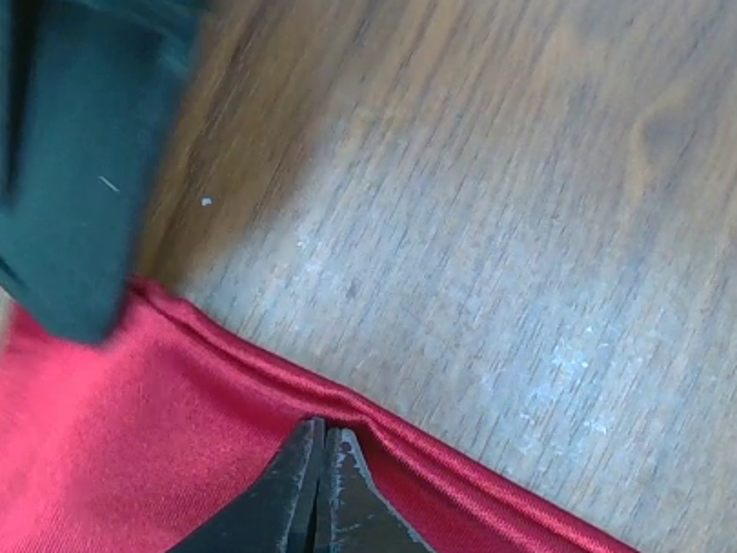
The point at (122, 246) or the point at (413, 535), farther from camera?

the point at (122, 246)

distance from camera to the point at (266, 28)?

16.3 cm

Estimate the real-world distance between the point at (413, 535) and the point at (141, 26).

7.6 cm

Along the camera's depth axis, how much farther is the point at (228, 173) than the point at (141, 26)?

6.3 cm

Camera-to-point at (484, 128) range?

16.1 cm

